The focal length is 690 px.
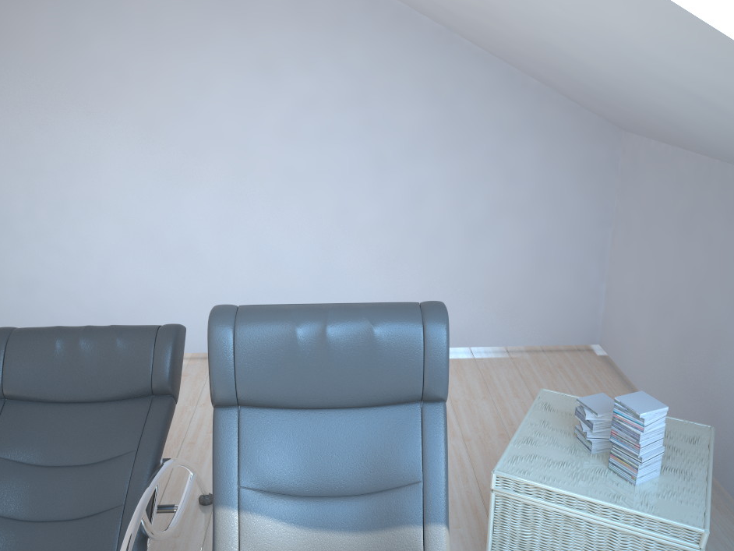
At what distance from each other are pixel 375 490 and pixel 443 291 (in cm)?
264

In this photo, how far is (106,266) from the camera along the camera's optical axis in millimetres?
4434

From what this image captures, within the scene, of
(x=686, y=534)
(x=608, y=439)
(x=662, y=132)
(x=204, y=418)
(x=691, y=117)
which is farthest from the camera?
(x=204, y=418)

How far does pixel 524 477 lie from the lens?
2550mm

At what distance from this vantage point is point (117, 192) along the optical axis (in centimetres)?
429

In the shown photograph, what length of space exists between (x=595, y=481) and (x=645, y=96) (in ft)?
4.72

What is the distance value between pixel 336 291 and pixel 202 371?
3.29ft

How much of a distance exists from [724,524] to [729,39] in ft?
8.11

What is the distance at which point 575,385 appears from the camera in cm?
430

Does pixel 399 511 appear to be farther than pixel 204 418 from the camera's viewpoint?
No

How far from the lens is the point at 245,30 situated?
13.2 ft

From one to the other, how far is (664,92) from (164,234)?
122 inches

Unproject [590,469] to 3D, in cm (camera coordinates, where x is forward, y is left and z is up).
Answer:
(260, -84, -73)

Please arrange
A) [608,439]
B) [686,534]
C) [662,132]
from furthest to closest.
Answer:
[662,132] > [608,439] > [686,534]

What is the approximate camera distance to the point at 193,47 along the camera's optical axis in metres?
4.03

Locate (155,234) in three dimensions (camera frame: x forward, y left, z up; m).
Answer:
(4.38, 1.34, 0.26)

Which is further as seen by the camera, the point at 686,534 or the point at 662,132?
the point at 662,132

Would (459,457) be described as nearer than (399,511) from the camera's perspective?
No

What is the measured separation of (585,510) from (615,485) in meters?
0.15

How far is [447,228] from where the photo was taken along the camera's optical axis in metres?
4.46

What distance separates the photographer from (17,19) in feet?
12.9

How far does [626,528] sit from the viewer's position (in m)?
2.40

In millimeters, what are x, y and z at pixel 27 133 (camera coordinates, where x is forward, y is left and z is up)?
(4146, 2033, 850)
